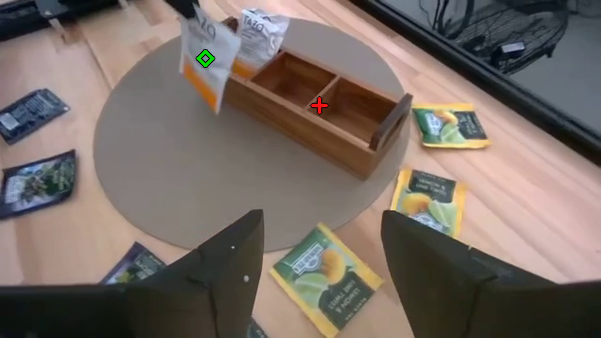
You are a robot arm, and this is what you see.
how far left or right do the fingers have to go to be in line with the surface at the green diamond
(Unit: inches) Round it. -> Probably 4in left.
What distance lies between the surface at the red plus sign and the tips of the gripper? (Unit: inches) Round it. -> 9in in a straight line.
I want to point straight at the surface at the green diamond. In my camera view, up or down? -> Up, in the image.
